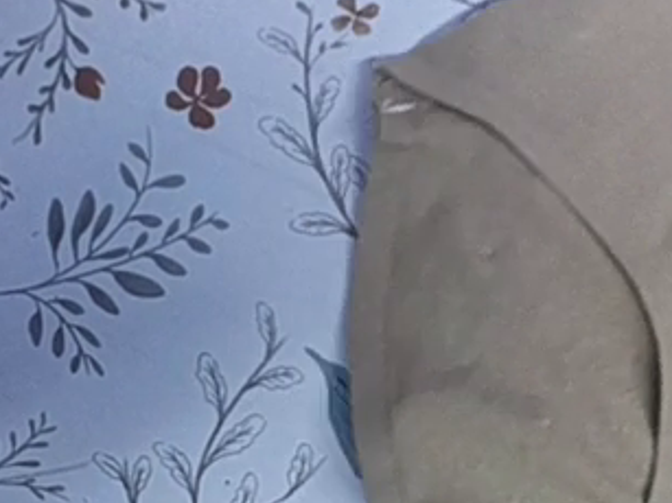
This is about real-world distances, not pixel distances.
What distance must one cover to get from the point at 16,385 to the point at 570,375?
0.475ft

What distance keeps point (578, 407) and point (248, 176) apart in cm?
10.2

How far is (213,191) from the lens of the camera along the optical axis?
0.612 feet

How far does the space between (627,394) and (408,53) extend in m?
0.10

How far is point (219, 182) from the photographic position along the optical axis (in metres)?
0.19

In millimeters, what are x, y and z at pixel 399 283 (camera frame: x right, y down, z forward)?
(16, 8, 183)

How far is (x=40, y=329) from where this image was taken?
0.19 meters

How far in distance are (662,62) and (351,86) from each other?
8.4 cm

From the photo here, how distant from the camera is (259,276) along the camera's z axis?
0.605 ft

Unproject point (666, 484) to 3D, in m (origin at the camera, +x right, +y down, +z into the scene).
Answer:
(0.087, 0.059, 0.176)

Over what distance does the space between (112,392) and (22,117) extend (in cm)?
7.9

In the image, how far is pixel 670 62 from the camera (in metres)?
0.18

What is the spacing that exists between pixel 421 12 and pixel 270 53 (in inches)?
1.60

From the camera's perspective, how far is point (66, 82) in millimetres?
191

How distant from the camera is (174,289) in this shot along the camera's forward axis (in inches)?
7.29

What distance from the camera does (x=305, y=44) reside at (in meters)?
0.19

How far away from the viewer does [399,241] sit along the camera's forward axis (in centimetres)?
18.4

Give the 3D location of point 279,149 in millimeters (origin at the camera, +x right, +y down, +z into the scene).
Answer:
(-14, -26, 187)
